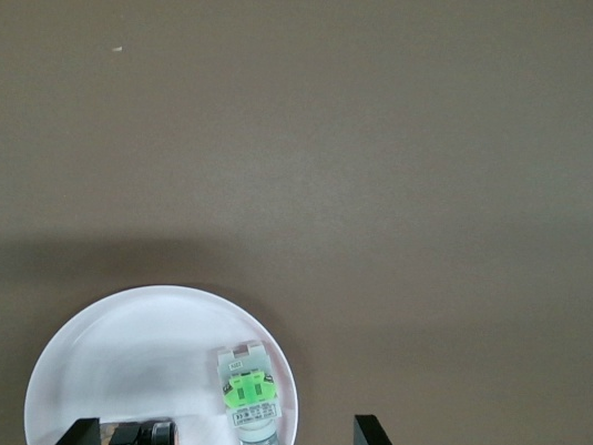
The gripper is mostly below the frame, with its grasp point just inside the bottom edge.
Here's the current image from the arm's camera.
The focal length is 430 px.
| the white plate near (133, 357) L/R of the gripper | left |
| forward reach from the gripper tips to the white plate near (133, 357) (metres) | 0.137 |
